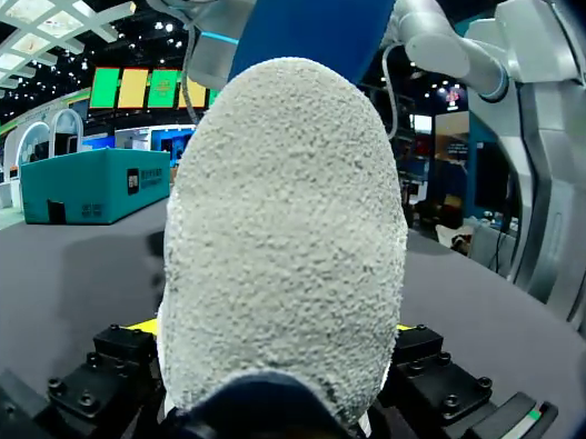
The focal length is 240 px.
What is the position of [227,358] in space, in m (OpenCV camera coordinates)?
(-0.015, 0.032, 0.046)

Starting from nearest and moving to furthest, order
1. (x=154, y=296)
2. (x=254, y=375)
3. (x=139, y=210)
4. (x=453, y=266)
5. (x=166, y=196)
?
(x=254, y=375) → (x=154, y=296) → (x=453, y=266) → (x=139, y=210) → (x=166, y=196)

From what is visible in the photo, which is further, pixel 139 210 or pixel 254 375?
pixel 139 210

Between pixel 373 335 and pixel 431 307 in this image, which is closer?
pixel 373 335

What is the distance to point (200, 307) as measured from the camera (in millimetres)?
49

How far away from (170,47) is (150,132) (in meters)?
2.210

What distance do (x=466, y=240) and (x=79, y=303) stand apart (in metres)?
2.332

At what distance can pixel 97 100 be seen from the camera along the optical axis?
10.850 feet

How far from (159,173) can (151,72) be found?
544.4cm

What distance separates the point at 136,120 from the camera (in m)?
4.088

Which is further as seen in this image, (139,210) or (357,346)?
(139,210)

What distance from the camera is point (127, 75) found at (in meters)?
3.568

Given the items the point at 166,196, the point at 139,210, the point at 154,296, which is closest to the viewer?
the point at 154,296

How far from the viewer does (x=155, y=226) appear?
0.355 metres

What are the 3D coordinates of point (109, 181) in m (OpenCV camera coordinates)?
(-0.324, -0.073, 0.322)

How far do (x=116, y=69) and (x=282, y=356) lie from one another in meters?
6.153

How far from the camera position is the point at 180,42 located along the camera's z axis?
3923mm

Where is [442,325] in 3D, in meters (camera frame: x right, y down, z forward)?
(0.124, 0.084, 0.150)

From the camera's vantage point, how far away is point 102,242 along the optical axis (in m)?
0.254

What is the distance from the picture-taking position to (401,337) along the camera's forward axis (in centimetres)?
7.4

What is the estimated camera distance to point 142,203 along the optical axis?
0.476 m
